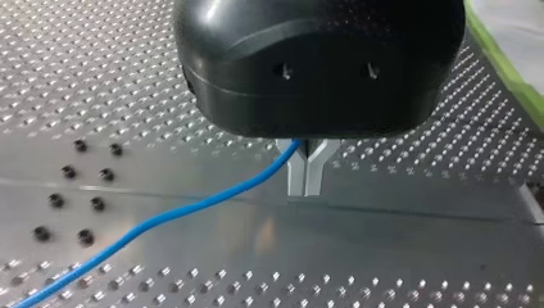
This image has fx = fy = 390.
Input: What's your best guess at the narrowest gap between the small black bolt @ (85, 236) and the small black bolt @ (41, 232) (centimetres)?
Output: 1.8
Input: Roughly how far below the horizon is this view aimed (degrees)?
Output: 43
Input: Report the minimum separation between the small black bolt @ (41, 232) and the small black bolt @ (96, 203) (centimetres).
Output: 3.4
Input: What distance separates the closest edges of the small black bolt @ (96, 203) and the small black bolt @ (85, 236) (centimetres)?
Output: 2.0
